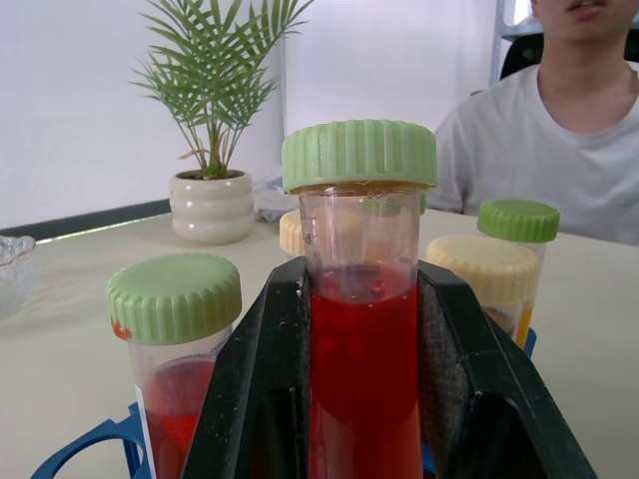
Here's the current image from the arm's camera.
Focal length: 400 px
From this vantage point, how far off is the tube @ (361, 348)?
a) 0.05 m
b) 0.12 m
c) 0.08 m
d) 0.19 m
c
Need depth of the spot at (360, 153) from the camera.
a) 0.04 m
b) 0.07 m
b
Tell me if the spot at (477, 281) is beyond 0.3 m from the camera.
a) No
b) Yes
a
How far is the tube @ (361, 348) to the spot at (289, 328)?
0.02 m
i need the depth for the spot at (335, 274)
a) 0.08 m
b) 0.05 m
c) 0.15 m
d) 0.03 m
a
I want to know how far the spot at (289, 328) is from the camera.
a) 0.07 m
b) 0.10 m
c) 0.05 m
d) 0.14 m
a
